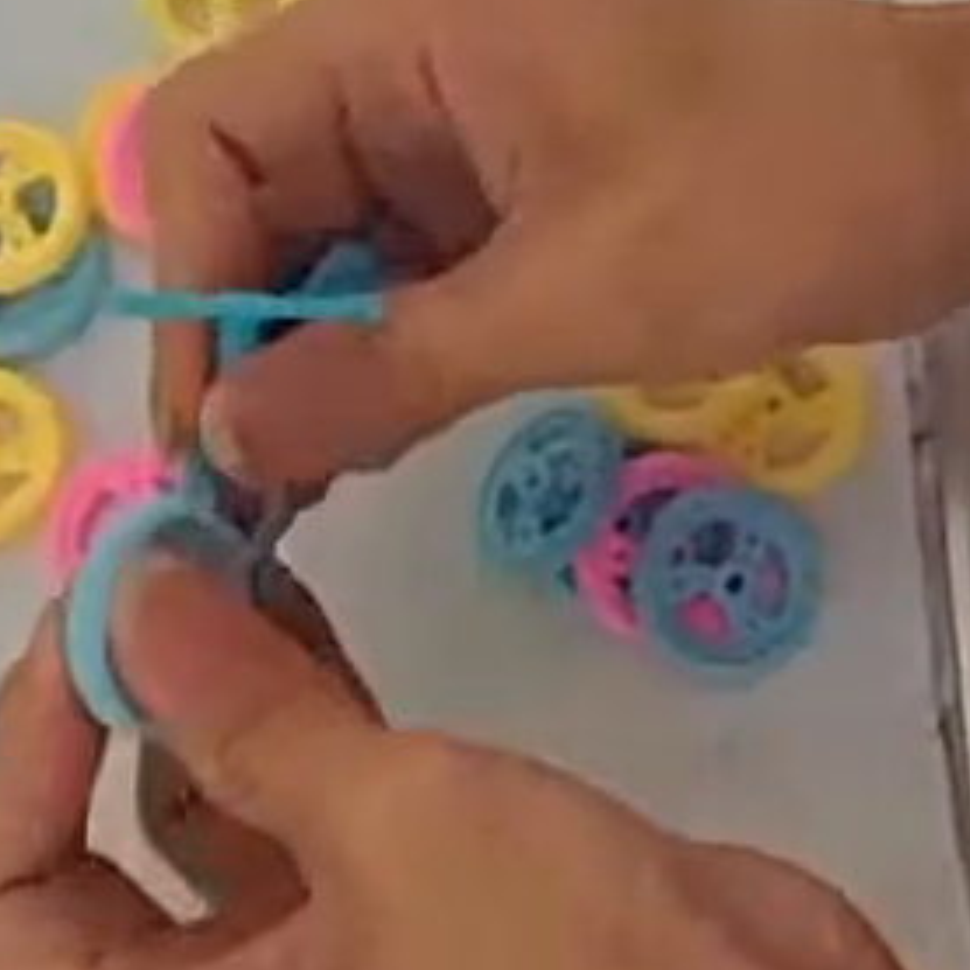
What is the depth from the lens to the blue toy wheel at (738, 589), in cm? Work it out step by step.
Edge pixels: (726, 482), (726, 674)
Physical size across the line of sight: about 3.0 cm
Size in the image = 674 - 482 = 192 px
Focal length: about 2370 px
Depth = focal length * physical size / size in the image = 2370 * 3.0 / 192 = 37.0 cm
